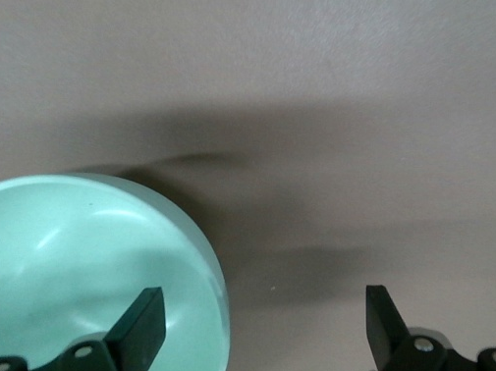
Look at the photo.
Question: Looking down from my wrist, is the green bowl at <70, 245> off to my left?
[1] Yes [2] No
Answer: 1

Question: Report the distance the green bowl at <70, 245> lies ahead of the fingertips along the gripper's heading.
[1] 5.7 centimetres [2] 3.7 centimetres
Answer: 2

